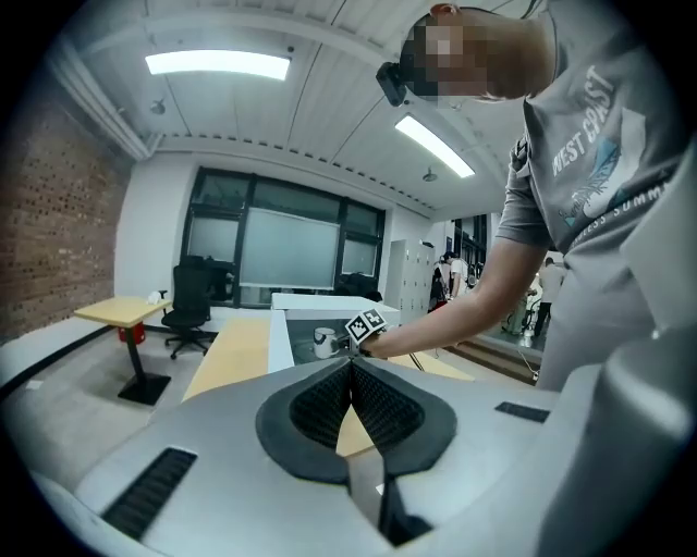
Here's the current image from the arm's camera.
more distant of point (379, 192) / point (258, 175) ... point (379, 192)
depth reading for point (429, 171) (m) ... 1.88
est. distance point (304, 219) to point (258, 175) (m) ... 1.13
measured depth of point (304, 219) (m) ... 2.82
